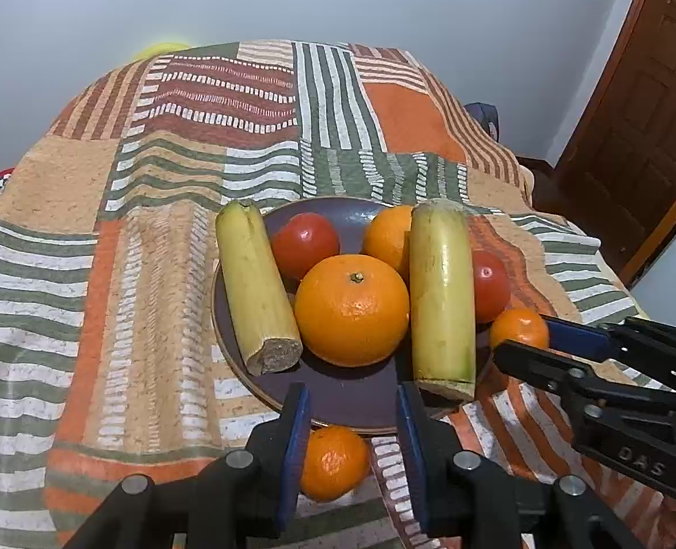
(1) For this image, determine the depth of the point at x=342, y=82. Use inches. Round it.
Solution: It's 18in away.
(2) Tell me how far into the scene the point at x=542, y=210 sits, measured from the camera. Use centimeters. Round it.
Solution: Estimated at 163cm.
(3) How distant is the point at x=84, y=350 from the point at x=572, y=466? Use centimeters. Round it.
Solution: Just about 32cm.
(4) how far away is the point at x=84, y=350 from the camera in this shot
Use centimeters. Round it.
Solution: It's about 19cm away.
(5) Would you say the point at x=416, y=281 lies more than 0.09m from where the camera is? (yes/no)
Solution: Yes.
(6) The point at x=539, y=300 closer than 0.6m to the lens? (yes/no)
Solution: Yes.
